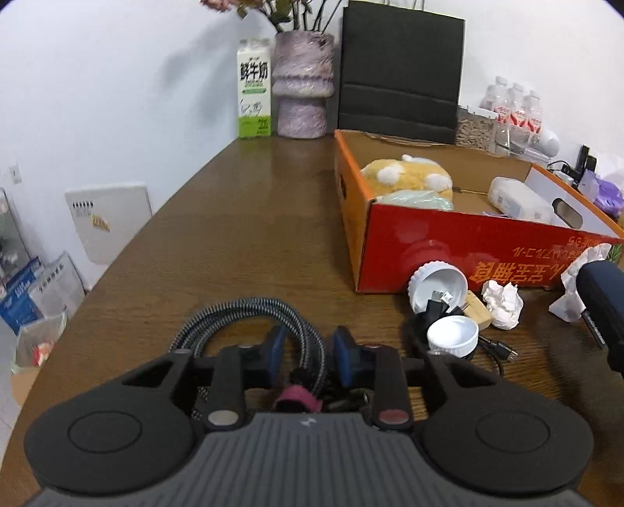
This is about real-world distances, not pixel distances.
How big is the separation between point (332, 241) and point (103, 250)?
3.577 ft

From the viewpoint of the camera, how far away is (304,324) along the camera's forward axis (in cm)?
16.1

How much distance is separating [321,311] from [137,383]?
0.14 metres

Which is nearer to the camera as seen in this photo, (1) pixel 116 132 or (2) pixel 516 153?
(2) pixel 516 153

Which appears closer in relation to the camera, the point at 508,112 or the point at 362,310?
the point at 362,310

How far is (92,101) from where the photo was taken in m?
0.62

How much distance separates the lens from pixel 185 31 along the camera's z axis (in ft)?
1.71

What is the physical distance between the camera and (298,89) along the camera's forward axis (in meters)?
0.52

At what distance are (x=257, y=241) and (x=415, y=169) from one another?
0.17m

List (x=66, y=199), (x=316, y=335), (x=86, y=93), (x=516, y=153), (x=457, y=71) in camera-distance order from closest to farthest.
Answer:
(x=316, y=335) < (x=457, y=71) < (x=516, y=153) < (x=86, y=93) < (x=66, y=199)

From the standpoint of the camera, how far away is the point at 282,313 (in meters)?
0.17

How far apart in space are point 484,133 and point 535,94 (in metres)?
0.26

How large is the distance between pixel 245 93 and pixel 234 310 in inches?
21.44

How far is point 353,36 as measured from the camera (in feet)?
1.49

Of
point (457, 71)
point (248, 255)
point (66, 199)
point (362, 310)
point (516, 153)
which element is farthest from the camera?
point (66, 199)

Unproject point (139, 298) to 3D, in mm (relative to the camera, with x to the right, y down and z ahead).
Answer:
(-132, 29, 197)

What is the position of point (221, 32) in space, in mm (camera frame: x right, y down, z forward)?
(-219, -563, 532)

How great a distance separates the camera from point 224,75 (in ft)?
1.98

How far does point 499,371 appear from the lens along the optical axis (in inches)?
5.92

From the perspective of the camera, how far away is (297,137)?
58.9cm

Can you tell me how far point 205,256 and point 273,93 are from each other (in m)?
0.48

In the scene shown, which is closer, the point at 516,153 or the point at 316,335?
the point at 316,335

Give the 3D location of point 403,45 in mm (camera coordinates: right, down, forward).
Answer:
(190, -441, 453)
